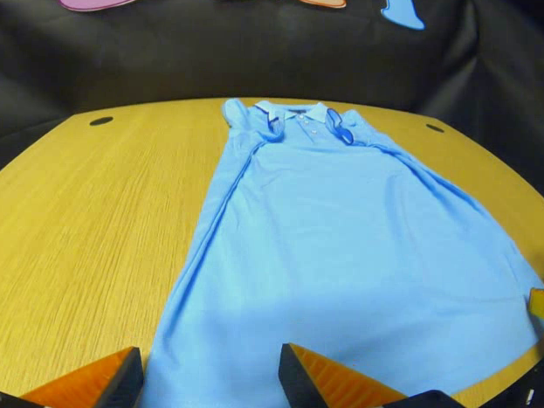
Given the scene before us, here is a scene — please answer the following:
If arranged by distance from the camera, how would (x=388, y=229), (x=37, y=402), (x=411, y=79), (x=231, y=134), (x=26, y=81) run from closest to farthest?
(x=37, y=402) → (x=388, y=229) → (x=231, y=134) → (x=26, y=81) → (x=411, y=79)

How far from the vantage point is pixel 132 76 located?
0.545 meters

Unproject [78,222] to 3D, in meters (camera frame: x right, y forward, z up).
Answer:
(-0.184, 0.221, -0.015)

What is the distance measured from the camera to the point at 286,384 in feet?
0.390

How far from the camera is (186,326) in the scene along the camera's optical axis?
0.497 feet

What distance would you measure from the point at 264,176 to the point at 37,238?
249 millimetres

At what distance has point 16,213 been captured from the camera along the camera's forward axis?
221 mm

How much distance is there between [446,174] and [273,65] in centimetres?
46.9

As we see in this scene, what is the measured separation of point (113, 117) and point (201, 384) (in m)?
0.598

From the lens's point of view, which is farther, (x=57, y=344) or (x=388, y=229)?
(x=388, y=229)

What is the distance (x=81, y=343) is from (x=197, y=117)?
0.471 meters

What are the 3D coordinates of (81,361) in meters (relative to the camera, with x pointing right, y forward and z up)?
(-0.111, 0.114, -0.107)

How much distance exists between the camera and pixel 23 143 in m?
0.504

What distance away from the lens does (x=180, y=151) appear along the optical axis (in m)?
0.359

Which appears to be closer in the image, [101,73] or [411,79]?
[101,73]

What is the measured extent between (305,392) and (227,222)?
171mm

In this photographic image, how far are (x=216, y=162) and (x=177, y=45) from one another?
1.405 feet

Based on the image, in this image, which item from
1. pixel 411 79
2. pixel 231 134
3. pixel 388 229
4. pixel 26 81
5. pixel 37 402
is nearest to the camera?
pixel 37 402

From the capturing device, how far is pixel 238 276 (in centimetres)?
19.0

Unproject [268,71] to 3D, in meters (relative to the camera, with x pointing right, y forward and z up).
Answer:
(0.009, 0.619, 0.371)

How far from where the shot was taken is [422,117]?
744 mm

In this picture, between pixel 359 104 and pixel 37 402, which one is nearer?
pixel 37 402

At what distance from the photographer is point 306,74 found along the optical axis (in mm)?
636
